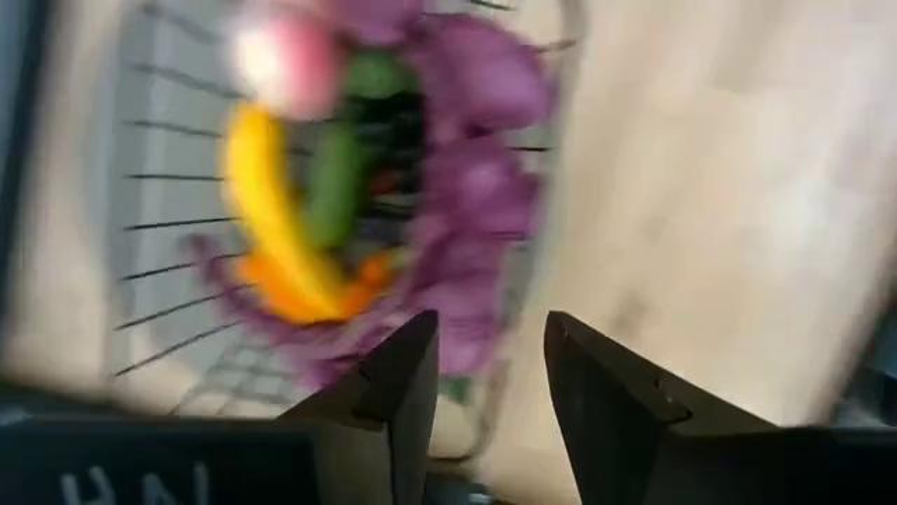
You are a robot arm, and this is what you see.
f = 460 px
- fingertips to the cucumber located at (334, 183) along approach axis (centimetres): 20.3
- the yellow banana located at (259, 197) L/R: left
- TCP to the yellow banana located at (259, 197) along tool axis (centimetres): 19.2
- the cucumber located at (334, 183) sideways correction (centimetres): left by 9.0
